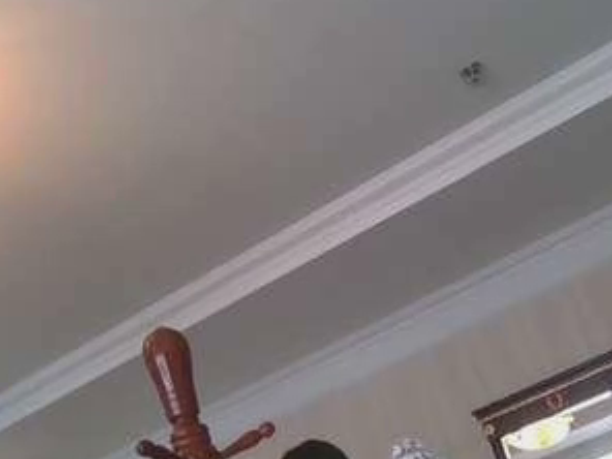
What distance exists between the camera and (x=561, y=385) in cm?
341.1

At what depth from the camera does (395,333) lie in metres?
4.005

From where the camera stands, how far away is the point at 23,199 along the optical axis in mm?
2591

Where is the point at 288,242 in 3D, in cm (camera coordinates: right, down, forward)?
(-6.3, 5.8, 320.1)

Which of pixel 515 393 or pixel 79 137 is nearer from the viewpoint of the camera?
pixel 79 137

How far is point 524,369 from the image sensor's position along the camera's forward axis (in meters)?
3.605

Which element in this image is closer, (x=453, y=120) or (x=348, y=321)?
(x=453, y=120)

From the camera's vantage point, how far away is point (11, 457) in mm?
4270

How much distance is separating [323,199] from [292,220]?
15.3 centimetres

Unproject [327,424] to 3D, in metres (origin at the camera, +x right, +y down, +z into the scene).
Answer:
(0.111, 1.000, 4.073)

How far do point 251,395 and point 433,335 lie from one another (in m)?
1.099

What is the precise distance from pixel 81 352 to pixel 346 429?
132.3 cm

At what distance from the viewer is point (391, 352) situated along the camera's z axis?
3.990 metres

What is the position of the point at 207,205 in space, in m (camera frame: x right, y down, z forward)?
(-0.335, -0.076, 2.900)

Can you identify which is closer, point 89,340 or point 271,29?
point 271,29

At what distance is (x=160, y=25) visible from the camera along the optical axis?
2129 millimetres

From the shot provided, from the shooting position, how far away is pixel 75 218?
2753 mm

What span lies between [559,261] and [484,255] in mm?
353

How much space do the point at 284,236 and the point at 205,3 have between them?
49.31 inches

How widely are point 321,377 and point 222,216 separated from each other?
1.487m

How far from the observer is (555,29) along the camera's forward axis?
254.2 centimetres
